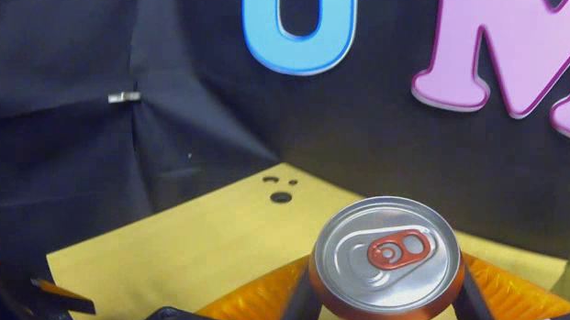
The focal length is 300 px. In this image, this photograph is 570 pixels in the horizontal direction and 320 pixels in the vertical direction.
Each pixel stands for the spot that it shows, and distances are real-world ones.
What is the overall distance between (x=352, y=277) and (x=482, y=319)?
4.9 centimetres

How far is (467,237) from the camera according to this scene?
1.617ft

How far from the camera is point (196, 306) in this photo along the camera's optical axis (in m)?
0.421

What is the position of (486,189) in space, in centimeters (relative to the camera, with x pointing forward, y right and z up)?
(39.7, 32.0, -6.3)

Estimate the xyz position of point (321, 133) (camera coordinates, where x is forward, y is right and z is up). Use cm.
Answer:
(60.9, 7.6, 6.2)

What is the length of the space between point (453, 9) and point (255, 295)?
402 millimetres

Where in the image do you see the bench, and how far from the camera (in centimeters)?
(180, 250), 54.7 centimeters

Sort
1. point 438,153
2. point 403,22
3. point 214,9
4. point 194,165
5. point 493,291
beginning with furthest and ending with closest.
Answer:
1. point 194,165
2. point 214,9
3. point 438,153
4. point 403,22
5. point 493,291

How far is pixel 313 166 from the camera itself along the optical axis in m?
0.720

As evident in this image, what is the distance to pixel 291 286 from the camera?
0.118 metres

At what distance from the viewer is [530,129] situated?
0.291 meters

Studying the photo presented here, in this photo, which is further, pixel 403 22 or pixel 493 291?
pixel 403 22

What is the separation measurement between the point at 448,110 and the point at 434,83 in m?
0.050

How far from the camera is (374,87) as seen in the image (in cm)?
44.8

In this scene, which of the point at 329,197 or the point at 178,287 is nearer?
the point at 178,287

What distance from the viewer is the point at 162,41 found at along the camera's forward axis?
0.700 metres

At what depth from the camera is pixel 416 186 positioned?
1.673ft

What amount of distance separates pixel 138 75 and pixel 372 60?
2.176ft
